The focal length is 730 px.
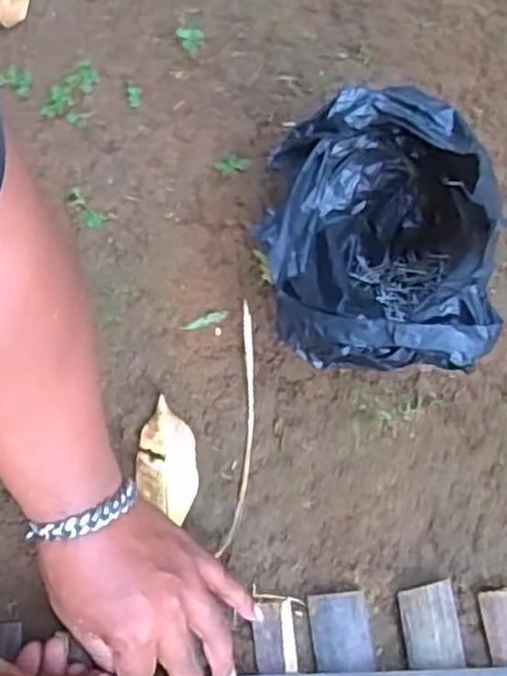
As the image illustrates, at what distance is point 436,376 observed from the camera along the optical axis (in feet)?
1.834

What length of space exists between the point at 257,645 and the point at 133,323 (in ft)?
0.828

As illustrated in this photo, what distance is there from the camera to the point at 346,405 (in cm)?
55.0

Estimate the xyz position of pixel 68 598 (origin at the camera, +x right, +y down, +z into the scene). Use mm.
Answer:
(-107, 151, 404)

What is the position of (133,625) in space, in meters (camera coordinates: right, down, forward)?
(-0.068, 0.162, 0.397)

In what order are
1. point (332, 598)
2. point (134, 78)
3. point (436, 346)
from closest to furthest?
point (436, 346), point (332, 598), point (134, 78)

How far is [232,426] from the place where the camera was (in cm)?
54.0

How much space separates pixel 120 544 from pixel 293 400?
0.188 meters

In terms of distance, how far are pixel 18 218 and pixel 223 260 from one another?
1.061 feet

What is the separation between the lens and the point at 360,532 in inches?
20.60

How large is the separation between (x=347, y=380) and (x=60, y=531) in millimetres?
248

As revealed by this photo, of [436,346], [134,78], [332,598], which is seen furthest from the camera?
[134,78]

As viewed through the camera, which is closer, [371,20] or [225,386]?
[225,386]

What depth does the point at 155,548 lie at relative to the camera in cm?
42.4

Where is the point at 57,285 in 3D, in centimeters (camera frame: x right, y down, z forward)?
(-8.3, -2.2, 30.0)

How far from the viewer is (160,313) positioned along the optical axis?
56.7cm

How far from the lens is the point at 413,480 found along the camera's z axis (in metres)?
0.540

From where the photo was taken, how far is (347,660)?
0.484 metres

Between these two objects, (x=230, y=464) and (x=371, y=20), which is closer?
(x=230, y=464)

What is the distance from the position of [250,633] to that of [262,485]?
0.102m

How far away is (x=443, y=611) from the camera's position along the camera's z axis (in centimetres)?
49.4

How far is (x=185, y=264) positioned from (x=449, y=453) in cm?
24.7

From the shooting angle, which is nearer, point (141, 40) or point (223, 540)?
point (223, 540)
